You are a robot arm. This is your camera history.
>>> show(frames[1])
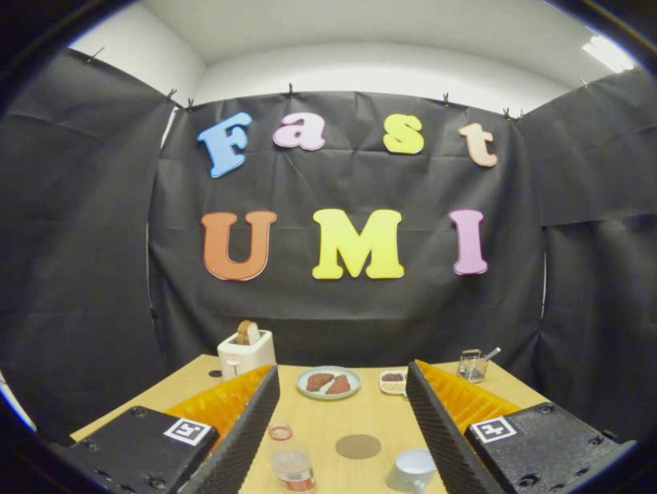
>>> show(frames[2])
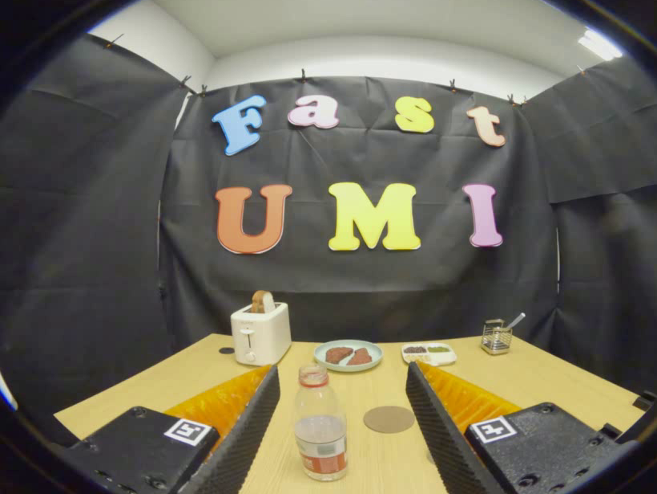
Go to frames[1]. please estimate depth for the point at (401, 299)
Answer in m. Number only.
0.947
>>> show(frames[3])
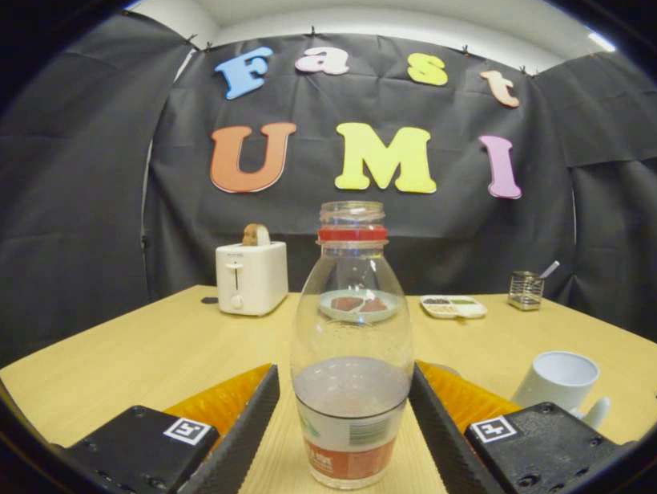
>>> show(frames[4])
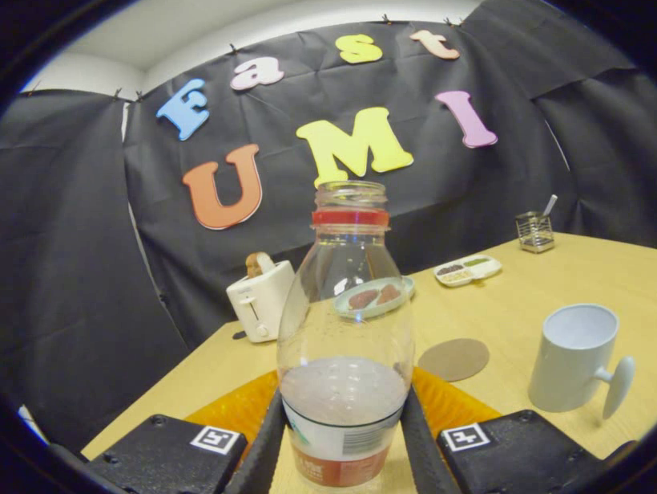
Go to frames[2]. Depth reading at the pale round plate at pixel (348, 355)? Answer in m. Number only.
0.702
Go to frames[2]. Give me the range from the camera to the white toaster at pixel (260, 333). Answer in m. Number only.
0.620
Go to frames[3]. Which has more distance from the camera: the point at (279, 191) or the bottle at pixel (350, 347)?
point at (279, 191)
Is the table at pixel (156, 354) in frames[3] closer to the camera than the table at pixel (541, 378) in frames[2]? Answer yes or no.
Yes.
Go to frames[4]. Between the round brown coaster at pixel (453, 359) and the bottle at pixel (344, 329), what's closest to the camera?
bottle
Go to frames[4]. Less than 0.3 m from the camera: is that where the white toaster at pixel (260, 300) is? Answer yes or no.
No.
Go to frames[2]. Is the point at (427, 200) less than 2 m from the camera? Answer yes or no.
Yes.
